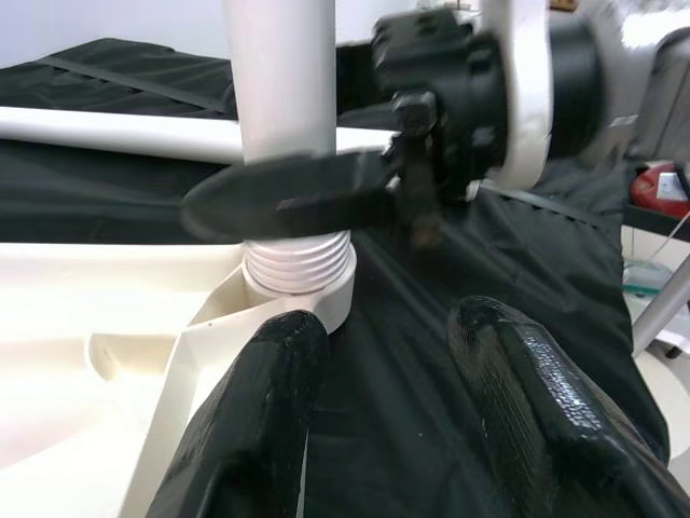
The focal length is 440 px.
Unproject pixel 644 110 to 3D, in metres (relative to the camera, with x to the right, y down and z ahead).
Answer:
(0.094, -0.049, 0.137)

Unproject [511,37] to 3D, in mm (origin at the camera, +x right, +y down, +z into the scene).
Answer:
(46, -63, 120)

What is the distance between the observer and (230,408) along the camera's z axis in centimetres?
6.3

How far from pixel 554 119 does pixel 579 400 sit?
9.7 centimetres

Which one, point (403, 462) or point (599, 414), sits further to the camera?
point (403, 462)

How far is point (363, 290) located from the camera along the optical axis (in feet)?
0.721

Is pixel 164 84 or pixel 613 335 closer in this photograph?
pixel 613 335

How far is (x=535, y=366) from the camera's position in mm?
67

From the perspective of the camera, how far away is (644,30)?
12.1 centimetres

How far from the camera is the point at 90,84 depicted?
38.8cm

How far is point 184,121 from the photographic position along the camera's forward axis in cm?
27.7

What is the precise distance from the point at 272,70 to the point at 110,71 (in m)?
0.365

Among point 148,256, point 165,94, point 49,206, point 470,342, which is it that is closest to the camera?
point 470,342

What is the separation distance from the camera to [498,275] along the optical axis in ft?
0.763

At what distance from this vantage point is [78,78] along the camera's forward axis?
1.311 ft

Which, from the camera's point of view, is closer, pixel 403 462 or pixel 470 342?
pixel 470 342

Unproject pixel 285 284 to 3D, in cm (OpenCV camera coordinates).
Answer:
(-2.5, 0.9, 17.6)

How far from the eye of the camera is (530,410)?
6.2 cm

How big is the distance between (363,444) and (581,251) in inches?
6.86

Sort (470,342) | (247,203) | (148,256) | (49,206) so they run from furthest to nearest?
1. (49,206)
2. (148,256)
3. (247,203)
4. (470,342)

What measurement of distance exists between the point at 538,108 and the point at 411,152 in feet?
0.124

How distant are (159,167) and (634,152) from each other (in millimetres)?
261
